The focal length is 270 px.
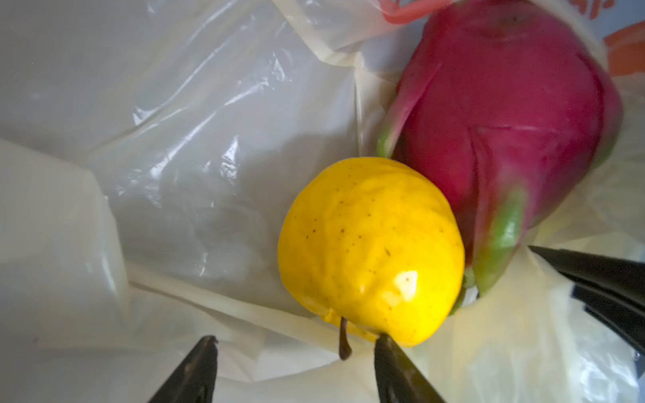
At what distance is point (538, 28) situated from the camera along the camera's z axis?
0.368 feet

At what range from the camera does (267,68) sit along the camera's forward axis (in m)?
0.130

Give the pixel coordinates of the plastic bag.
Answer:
[172,129]

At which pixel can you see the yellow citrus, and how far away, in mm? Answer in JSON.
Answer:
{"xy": [371, 250], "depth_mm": 96}

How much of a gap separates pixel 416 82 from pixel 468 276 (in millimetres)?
84

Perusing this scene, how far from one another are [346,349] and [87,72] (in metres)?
0.153

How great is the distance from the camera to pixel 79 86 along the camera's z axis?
107 millimetres

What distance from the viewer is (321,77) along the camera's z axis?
143 millimetres

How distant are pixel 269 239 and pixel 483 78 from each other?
118 mm

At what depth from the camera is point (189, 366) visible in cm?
7.5

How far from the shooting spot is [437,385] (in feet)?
0.544

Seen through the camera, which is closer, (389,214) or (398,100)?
(389,214)

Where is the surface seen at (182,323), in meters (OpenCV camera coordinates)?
(-0.070, 0.057, 0.128)

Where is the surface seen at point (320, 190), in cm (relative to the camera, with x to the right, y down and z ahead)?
(-0.2, -0.4, 11.0)

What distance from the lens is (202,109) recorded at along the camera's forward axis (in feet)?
0.396

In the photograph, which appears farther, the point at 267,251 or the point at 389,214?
the point at 267,251

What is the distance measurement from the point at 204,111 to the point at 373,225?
0.297 feet

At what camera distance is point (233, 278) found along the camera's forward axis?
13.9 cm
